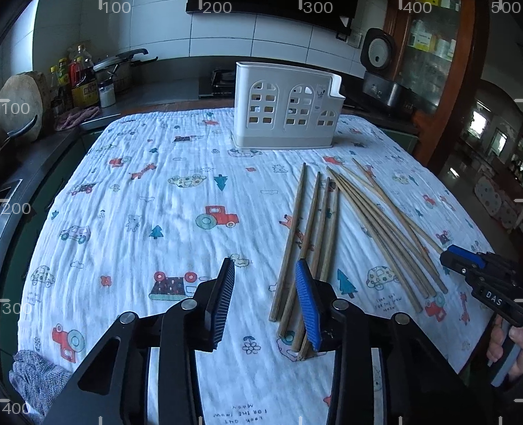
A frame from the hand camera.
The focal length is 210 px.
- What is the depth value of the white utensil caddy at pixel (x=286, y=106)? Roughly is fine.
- Maybe 0.30m.
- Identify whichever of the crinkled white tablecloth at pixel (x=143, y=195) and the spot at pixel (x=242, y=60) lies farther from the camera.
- The farther one is the spot at pixel (x=242, y=60).
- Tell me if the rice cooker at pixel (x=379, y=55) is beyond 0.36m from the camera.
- yes
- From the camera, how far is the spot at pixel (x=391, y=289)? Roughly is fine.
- Roughly 0.18m from the viewpoint.
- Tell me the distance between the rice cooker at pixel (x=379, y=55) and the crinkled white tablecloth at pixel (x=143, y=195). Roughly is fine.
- Around 1.40m.
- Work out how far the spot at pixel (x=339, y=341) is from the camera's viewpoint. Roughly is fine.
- It's roughly 0.06m from the lens.
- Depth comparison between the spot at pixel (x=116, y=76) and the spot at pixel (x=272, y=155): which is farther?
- That's the spot at pixel (x=116, y=76).
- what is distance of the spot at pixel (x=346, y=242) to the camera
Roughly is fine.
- The depth is 0.22m.
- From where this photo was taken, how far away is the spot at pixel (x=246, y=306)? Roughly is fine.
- Maybe 0.16m.
